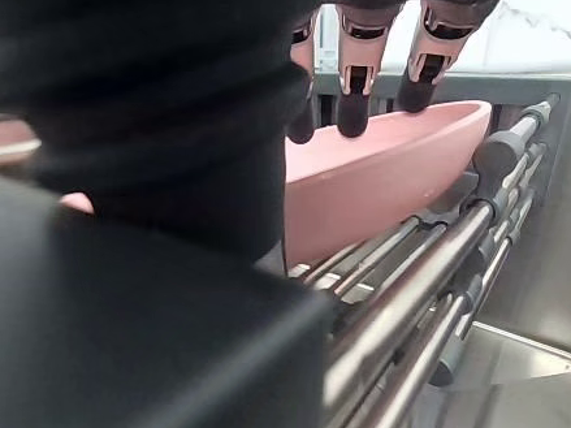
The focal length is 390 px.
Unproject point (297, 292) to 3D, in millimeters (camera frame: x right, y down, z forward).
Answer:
(1, 10, 47)

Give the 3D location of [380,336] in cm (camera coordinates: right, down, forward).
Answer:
(2.5, 3.3, 10.3)

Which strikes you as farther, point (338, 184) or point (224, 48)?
point (338, 184)

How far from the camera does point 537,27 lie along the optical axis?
398 mm

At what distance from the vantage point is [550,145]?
300mm

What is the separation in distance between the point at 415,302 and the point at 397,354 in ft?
0.064

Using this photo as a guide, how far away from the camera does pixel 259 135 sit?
54 mm

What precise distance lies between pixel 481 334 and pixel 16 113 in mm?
398

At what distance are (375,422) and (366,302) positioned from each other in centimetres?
3.4

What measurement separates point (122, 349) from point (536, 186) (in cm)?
35.1

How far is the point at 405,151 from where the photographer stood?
0.106 meters

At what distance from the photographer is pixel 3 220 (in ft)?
0.208

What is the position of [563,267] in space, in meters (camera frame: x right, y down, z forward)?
(0.229, 0.044, 0.324)

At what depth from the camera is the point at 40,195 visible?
71 mm

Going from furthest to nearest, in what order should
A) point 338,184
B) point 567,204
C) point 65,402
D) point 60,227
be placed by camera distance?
point 567,204
point 338,184
point 60,227
point 65,402

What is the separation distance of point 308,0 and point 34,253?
0.170 feet

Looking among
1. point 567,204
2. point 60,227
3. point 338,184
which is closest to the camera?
point 60,227

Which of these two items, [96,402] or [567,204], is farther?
[567,204]

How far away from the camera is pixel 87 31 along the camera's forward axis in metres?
0.042

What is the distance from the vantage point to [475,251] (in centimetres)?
16.3

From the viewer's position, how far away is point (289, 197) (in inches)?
3.44
